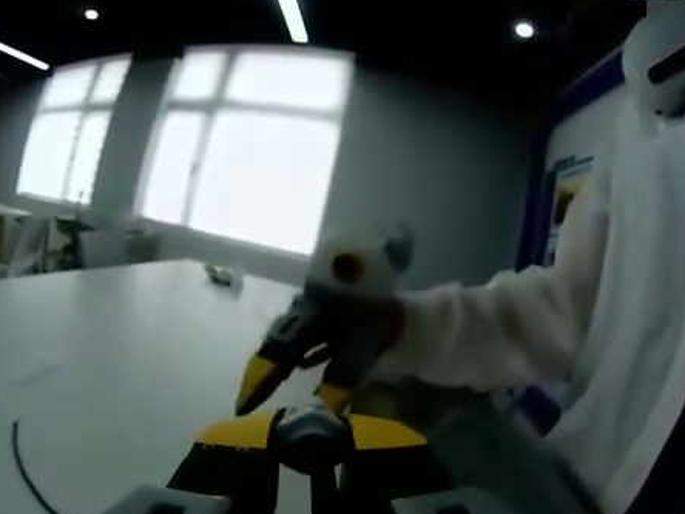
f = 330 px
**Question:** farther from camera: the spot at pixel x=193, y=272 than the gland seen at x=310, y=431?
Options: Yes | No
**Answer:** Yes

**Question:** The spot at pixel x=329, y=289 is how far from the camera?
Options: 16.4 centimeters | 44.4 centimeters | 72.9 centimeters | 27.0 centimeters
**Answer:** 27.0 centimeters

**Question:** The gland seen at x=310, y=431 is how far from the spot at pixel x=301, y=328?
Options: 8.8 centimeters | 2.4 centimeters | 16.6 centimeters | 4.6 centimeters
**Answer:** 16.6 centimeters

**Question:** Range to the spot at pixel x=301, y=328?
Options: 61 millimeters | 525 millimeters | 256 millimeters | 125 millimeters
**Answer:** 256 millimeters

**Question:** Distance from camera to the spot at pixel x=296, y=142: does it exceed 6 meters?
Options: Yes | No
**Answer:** No

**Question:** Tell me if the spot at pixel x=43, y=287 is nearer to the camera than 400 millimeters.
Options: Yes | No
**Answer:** No

